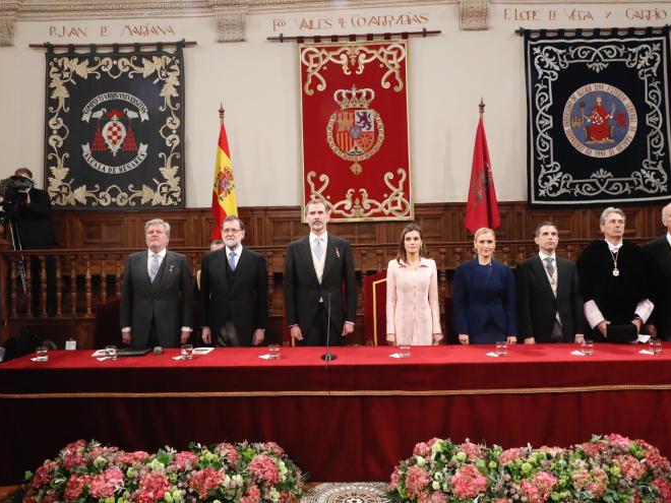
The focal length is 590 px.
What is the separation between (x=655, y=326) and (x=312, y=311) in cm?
233

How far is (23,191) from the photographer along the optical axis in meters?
6.49

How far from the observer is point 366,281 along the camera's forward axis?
4.72 m

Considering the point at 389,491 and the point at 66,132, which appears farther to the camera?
the point at 66,132

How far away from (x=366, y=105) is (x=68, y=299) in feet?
14.0

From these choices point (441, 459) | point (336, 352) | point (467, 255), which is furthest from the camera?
point (467, 255)

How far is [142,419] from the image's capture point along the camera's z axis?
10.1 ft

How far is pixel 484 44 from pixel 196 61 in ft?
11.6

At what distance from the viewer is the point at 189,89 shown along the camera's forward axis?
728 centimetres

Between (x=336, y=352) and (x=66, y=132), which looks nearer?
(x=336, y=352)

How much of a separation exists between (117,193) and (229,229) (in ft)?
12.0

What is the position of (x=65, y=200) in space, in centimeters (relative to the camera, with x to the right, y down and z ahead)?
(-333, -63, 720)

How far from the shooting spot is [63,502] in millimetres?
2696

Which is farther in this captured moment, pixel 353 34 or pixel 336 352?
pixel 353 34

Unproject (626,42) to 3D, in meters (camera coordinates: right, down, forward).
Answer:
(3.51, -2.52, 7.08)

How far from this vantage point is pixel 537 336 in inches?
156

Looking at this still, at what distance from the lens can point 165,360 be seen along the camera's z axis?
3234 millimetres

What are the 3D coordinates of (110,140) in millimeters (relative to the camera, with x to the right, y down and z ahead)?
(-2777, -1367, 7207)

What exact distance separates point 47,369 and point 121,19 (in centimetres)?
562

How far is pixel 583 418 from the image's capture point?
304cm

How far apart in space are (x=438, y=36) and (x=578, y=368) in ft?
17.3

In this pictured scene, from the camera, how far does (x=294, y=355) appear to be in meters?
3.33

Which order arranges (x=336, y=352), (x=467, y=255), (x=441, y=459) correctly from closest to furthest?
1. (x=441, y=459)
2. (x=336, y=352)
3. (x=467, y=255)
